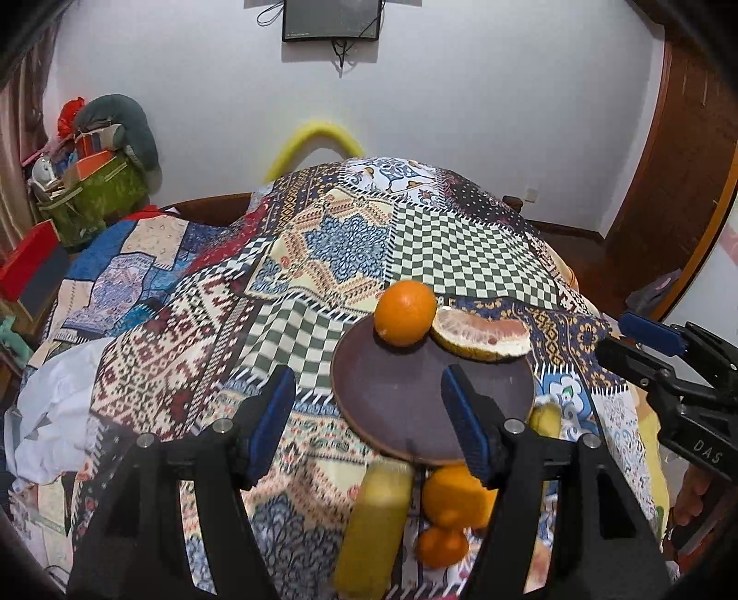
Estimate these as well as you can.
Q1. From this vantage point, how far off is the spot at pixel (391, 86)? Tell me briefly.
A1. From the lens, the spot at pixel (391, 86) is about 101.1 cm away.

Q2. If I drew a straight line from the spot at pixel (252, 494) to the spot at pixel (391, 86), how long would it be? Tell me briefly.
A2. Going straight from the spot at pixel (252, 494) to the spot at pixel (391, 86) covers 139.6 cm.

Q3. Is the camera more than 200 cm away from the spot at pixel (523, 135)?
A3. No

